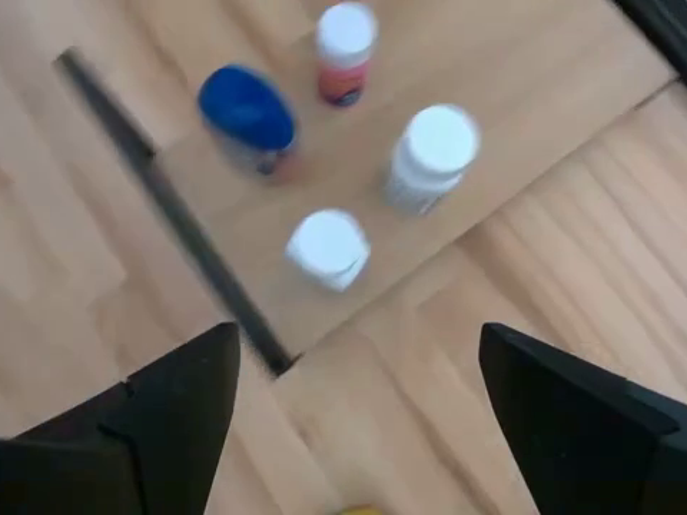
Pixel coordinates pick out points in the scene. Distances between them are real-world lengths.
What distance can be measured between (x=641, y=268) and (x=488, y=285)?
140 mm

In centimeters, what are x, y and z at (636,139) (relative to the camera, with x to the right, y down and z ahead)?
(27.2, -11.0, 44.5)

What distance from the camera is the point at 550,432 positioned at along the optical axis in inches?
3.21

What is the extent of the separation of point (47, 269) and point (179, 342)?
0.134 meters

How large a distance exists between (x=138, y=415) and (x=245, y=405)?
0.339 metres

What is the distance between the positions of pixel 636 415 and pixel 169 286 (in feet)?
1.248

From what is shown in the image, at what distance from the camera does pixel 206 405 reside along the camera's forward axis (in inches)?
3.26

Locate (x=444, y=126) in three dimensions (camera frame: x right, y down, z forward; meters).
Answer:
(0.060, -0.079, 0.284)

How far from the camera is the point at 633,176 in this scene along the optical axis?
43.8 centimetres

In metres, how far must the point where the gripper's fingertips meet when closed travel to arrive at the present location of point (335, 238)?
0.173

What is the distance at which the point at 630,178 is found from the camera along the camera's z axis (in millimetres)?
438

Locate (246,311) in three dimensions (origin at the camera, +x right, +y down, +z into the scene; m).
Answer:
(-0.046, 0.025, 0.218)

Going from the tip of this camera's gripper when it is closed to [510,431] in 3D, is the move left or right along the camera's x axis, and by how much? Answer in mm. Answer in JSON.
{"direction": "right", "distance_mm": 29}

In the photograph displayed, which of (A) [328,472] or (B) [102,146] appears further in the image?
(B) [102,146]

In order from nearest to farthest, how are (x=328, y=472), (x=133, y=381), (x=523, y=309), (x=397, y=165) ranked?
(x=133, y=381) < (x=397, y=165) < (x=328, y=472) < (x=523, y=309)

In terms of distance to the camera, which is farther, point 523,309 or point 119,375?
point 523,309

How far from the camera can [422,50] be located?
1.308 ft

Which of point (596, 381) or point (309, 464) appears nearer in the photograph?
point (596, 381)

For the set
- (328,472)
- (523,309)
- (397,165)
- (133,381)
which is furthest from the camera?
(523,309)

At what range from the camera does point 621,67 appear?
16.04 inches

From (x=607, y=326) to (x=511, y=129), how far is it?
19.0cm

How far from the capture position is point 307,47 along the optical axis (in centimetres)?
44.3

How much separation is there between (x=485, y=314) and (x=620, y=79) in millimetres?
230

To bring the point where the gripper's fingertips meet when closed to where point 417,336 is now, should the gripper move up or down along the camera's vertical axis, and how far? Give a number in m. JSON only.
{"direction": "down", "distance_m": 0.048}

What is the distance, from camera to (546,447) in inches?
3.28

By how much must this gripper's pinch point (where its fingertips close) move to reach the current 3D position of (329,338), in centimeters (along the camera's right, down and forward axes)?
(-1.7, 4.9, 28.6)

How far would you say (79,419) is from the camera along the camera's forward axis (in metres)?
0.060
